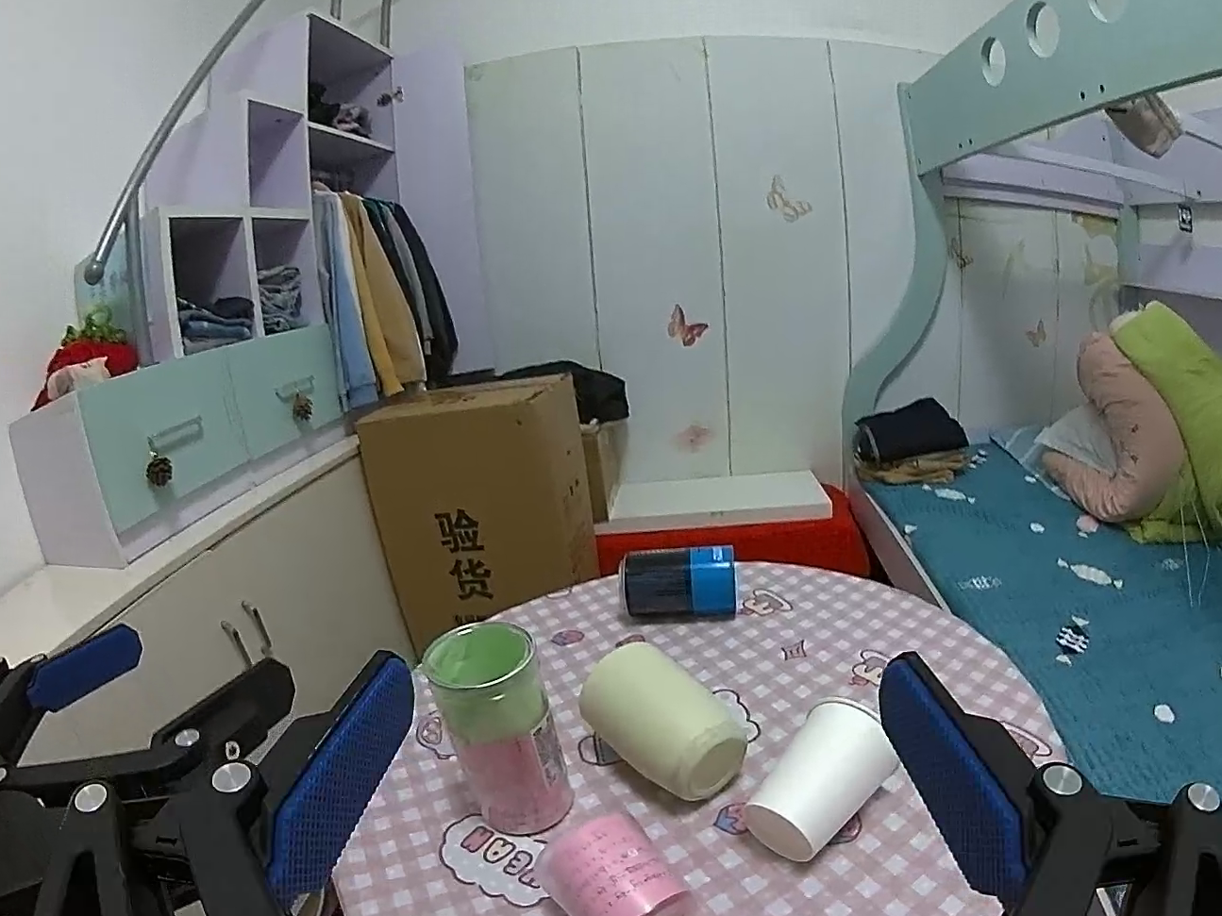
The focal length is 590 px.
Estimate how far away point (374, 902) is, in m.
0.275
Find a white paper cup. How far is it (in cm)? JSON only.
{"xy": [822, 777], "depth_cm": 29.5}
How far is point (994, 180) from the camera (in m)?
1.428
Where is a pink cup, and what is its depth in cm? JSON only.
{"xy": [619, 886], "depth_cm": 24.3}
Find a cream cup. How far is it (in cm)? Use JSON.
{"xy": [666, 721], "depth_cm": 35.3}
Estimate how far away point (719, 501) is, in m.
1.701
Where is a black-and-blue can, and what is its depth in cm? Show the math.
Position in the image: (679, 581)
Opposite edges: (620, 584), (736, 583)
Size in pixels = sqrt((736 - 620)^2 + (584 - 583)^2) = 116 px
Actual size: about 11.1 cm
Depth = focal length * actual size / size in pixels = 590 * 11.1 / 116 = 56.5 cm
